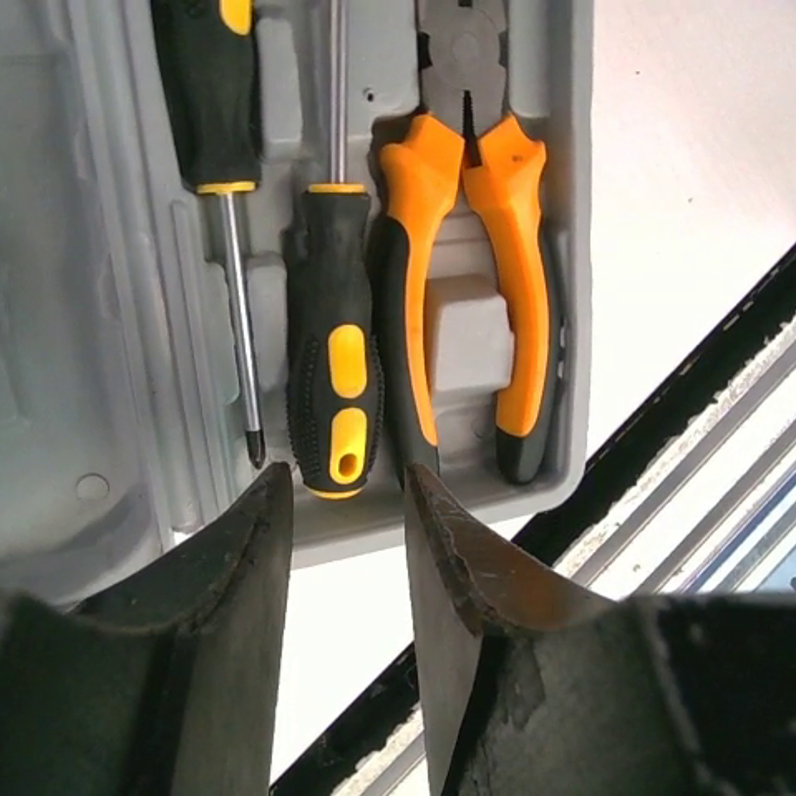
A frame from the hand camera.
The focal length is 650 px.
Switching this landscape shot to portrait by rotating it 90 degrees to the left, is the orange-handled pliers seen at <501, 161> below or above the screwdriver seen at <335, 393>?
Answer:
above
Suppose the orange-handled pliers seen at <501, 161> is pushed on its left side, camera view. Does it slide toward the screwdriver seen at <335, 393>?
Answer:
no
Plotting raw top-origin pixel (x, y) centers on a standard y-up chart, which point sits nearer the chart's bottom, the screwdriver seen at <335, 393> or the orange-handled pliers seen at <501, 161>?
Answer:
the orange-handled pliers
